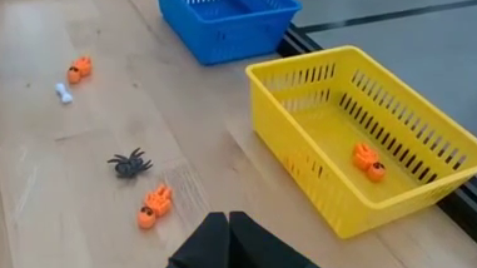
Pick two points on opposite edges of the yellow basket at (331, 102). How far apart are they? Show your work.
True size ≈ 11.4 cm
Edge pixels: (294, 178), (408, 88)
Apparent size = √((408 − 294)² + (178 − 88)²) = 145 px
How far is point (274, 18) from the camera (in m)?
0.40
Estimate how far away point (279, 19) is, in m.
0.41
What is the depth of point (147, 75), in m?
0.41
